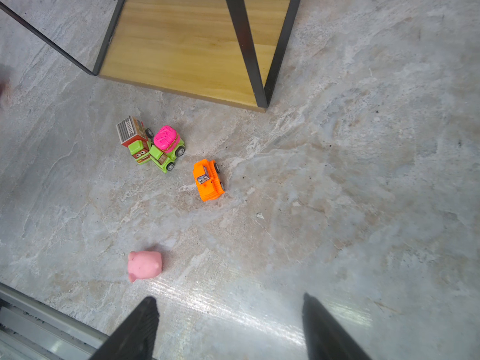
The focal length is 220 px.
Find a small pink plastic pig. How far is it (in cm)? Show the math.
Position in the image: (146, 260)
Endpoints: (127, 267), (162, 265)
Size in the image = √((162 − 127)² + (267 − 265)²) = 35 px
Physical size ≈ 4.2 cm
Depth = focal length × physical size / size in the image = 220 × 4.2 / 35 = 26.4 cm
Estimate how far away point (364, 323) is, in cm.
21.0
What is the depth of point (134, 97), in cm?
33.5
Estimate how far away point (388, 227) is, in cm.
21.8
